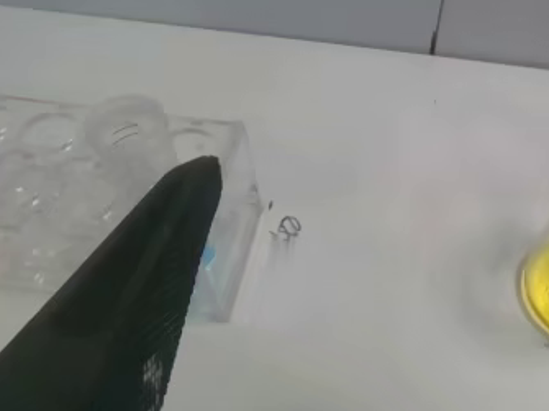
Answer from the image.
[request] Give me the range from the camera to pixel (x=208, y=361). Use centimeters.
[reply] 28.6
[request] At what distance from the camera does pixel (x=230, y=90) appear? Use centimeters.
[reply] 41.8
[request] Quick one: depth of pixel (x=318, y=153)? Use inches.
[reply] 14.6
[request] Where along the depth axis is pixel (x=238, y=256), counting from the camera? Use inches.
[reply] 12.6
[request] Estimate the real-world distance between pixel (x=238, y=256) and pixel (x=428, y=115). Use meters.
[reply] 0.179
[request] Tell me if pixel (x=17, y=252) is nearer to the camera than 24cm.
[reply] no
